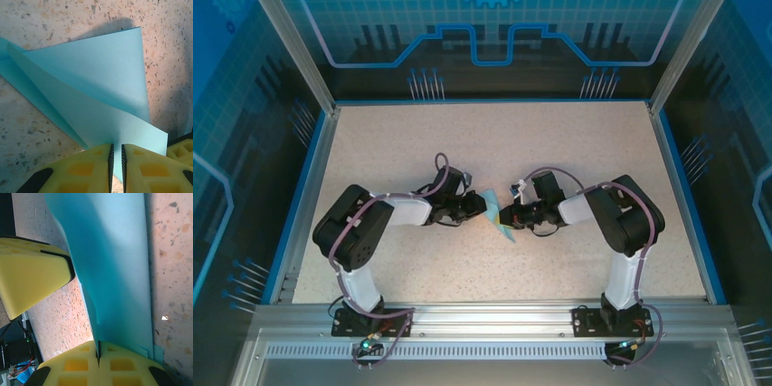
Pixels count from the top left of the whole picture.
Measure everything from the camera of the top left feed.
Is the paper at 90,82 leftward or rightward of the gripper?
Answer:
I'm going with left.
